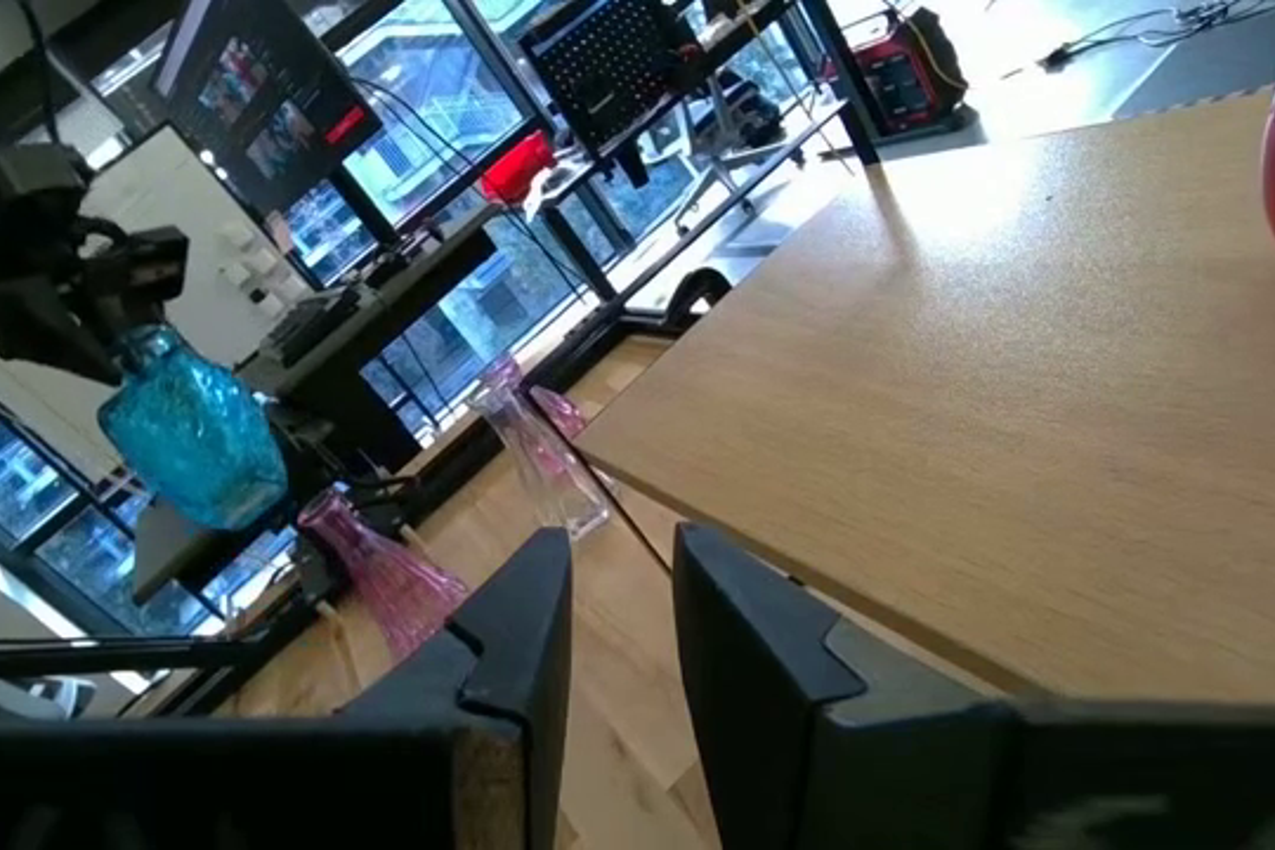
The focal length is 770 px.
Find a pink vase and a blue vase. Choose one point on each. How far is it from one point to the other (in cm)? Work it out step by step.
Pink vase: pixel (383, 563), depth ≈ 69.5 cm
Blue vase: pixel (185, 416), depth ≈ 43.1 cm
Gap in the image plane ≈ 14.0 cm
Depth gap = 69.5 - 43.1 = 26.4 cm
Distance = sqrt(gap in the image plane^2 + depth gap^2) = sqrt(14.0^2 + 26.4^2) = 29.9 cm
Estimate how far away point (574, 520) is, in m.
0.575
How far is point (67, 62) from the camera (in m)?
3.101
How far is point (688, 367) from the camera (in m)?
0.320
